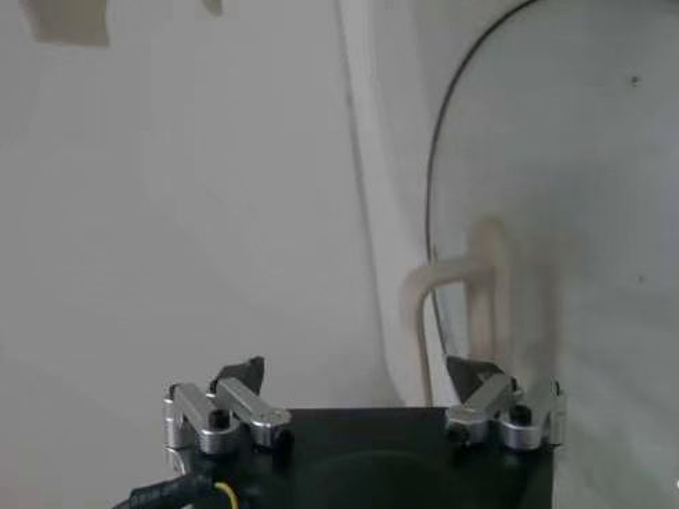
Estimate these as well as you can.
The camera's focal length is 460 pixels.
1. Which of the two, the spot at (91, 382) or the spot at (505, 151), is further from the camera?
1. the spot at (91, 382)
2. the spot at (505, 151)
1
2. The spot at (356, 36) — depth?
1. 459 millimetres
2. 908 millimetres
1
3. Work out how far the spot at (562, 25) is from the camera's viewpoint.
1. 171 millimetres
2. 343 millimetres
1
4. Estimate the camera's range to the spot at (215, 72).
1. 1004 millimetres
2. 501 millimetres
2
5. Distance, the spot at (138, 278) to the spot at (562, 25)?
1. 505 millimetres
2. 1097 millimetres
1
